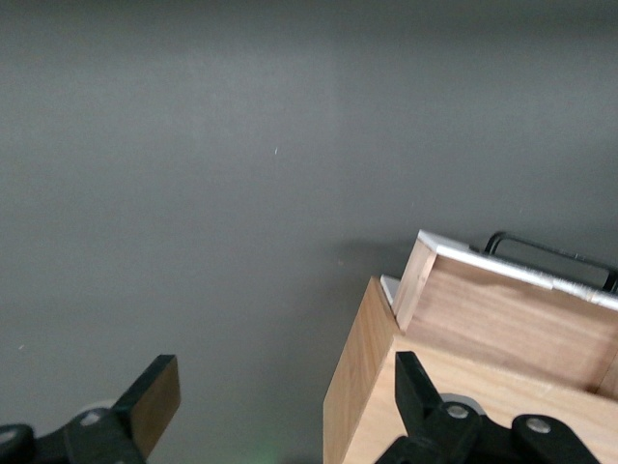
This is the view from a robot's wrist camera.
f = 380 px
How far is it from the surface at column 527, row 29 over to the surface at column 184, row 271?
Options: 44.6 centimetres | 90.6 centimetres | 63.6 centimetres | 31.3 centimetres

63.6 centimetres

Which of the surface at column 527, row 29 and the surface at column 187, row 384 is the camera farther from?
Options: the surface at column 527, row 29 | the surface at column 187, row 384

the surface at column 187, row 384

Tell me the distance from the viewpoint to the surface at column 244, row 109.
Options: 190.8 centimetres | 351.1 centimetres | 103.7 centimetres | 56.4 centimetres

56.4 centimetres

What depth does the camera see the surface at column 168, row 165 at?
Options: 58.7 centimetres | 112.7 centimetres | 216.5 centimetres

58.7 centimetres

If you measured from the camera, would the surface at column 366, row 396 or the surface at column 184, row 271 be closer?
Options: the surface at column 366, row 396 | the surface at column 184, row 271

the surface at column 366, row 396

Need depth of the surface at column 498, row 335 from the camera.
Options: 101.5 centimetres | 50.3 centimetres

50.3 centimetres

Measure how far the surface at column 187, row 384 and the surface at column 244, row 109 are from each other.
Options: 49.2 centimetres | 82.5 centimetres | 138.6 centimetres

49.2 centimetres

